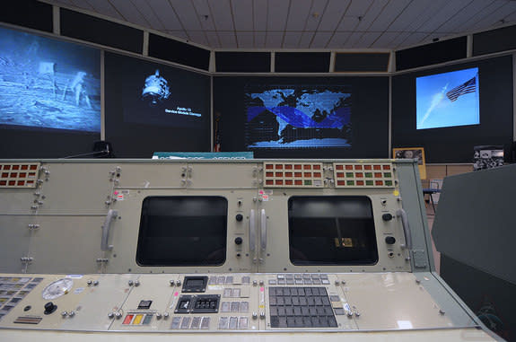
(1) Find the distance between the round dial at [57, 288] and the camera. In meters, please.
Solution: 0.791
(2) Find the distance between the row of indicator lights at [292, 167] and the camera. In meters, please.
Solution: 0.921
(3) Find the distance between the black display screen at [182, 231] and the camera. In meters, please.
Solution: 0.931
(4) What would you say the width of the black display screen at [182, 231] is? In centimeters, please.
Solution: 29.6
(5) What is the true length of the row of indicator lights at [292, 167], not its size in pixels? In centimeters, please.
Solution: 18.8
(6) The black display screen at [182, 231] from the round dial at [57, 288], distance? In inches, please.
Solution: 14.8
